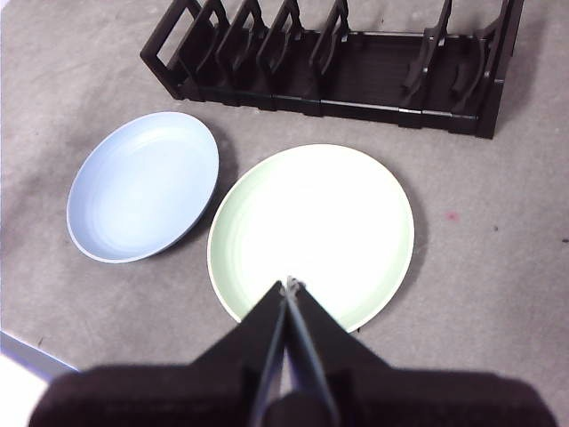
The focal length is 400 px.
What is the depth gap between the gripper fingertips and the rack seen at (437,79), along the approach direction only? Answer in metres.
0.342 metres

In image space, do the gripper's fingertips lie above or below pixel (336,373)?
above

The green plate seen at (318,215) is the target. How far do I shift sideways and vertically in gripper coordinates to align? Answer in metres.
right by 0.027 metres, down by 0.080 metres

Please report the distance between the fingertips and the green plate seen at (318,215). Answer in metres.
0.289 metres

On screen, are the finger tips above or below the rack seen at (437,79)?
below

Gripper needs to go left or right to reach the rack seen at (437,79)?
right

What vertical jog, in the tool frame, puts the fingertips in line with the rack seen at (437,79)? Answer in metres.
up by 0.049 metres

